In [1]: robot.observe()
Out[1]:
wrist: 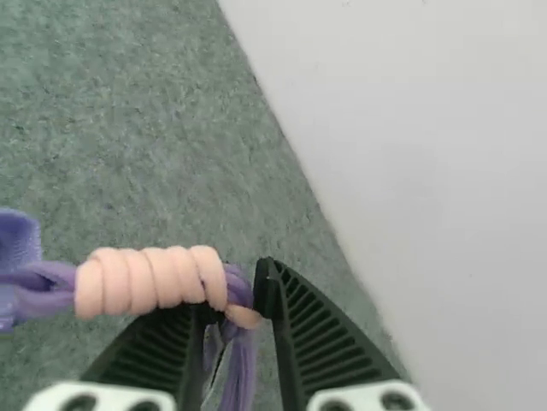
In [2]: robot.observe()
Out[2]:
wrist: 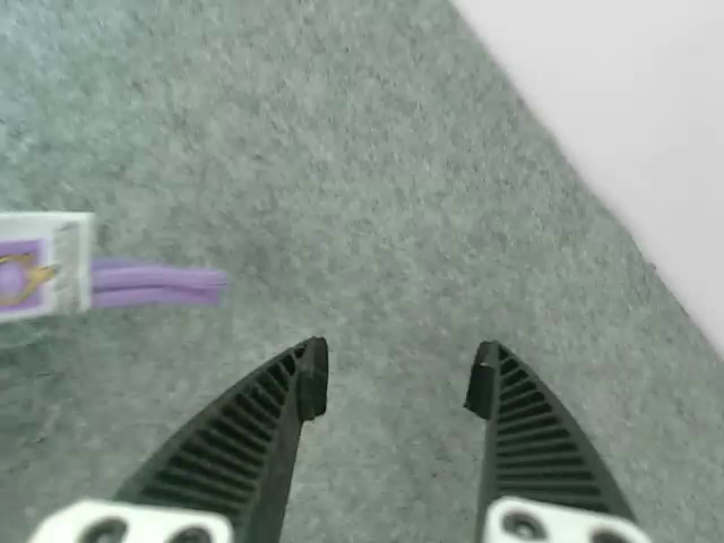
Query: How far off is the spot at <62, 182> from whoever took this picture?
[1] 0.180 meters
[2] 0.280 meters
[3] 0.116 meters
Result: 2
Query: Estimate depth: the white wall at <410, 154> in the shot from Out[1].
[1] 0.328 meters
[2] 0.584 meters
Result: 1
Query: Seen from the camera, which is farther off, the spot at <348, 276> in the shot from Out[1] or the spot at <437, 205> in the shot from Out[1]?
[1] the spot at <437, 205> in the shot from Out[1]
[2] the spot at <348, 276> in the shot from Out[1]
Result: 2
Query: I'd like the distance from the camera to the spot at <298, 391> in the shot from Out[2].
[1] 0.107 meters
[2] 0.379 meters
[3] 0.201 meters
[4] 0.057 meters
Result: 1
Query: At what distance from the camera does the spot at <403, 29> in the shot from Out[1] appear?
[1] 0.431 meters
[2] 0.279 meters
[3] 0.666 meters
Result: 2
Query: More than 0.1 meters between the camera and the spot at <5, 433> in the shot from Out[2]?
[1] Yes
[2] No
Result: 1
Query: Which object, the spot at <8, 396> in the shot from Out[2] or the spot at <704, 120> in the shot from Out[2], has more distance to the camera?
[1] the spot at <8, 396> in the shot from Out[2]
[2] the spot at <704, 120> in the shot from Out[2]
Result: 2
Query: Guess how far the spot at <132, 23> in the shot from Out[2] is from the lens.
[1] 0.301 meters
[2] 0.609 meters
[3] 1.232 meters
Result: 1
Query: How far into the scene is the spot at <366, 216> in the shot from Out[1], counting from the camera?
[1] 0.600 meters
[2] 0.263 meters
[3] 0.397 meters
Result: 3
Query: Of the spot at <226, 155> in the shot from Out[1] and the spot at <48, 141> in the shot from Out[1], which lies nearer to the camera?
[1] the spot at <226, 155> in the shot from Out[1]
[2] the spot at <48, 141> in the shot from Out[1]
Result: 2
